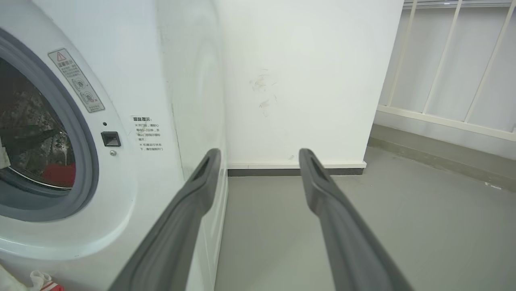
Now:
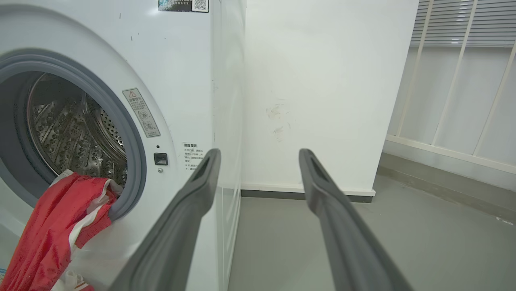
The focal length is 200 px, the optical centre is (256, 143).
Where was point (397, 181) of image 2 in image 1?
[387, 152]
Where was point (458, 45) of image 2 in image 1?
[453, 6]
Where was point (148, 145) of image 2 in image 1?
[93, 122]
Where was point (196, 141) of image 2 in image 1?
[149, 113]
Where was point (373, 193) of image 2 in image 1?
[364, 165]
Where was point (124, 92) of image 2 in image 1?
[50, 54]
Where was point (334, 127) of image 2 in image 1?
[323, 98]
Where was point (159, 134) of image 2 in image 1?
[103, 108]
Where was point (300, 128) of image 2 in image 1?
[287, 100]
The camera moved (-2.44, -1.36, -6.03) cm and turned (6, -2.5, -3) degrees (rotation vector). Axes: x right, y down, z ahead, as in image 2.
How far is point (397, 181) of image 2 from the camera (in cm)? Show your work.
Same point in image 1: (387, 152)
Lens distortion: small
With the camera's turn undone = (387, 152) rotated by (-6, 2.5, 3) degrees = (400, 181)
Disparity in x = 400 - 397 = 3 px, too small to triangulate
Depth by eye ~ 124.0 cm
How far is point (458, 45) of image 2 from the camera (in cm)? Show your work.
Same point in image 1: (453, 6)
Lens distortion: too large to triangulate
Depth by eye ~ 104.5 cm
